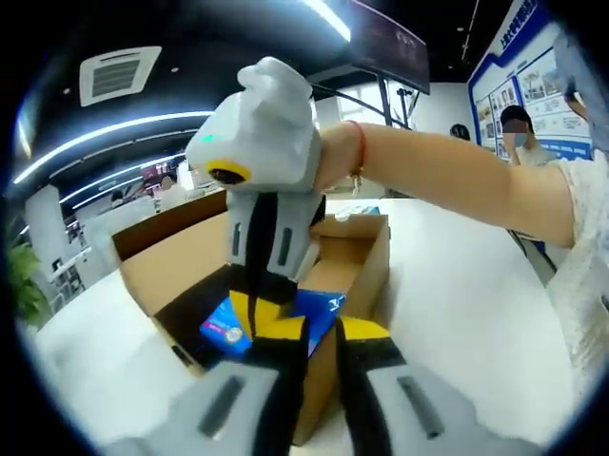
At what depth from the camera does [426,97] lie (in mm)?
3126

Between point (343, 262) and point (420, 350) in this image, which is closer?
point (420, 350)

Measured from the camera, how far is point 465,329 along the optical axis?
16.1 centimetres

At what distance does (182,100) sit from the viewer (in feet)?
7.589

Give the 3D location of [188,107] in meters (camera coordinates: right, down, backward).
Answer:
(-2.528, -2.400, -2.742)

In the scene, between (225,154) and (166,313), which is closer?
(225,154)

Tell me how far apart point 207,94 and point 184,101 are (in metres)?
0.465

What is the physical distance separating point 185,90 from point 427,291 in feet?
12.258

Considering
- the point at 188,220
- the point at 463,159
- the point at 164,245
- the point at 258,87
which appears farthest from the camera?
the point at 188,220

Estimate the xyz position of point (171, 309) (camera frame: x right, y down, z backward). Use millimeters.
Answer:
(-147, 79, -149)

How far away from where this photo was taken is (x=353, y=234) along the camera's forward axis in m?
0.321

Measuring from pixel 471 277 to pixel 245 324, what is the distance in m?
0.311

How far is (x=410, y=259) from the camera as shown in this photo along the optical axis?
0.325 m

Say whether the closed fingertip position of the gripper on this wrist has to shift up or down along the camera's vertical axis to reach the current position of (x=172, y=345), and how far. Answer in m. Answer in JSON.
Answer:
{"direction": "down", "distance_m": 0.040}

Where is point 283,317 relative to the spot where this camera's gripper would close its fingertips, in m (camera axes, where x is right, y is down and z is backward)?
(-0.024, 0.014, -0.013)

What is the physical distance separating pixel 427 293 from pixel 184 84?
353.1 cm

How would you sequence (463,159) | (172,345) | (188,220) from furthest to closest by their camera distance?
(188,220)
(463,159)
(172,345)

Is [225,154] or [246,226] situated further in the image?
[246,226]

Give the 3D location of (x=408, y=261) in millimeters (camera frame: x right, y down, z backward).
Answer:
(158, 55, -322)

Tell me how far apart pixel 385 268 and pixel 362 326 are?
19.7 cm

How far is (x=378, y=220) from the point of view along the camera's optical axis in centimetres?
28.9

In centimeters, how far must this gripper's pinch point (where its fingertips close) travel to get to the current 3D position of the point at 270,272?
4.0

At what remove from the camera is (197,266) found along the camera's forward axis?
8.17 inches

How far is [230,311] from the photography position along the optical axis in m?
0.181

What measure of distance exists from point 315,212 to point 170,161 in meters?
3.412

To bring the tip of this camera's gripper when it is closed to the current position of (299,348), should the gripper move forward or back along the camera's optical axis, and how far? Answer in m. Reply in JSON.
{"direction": "back", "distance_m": 0.050}

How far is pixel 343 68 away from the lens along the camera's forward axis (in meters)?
2.941
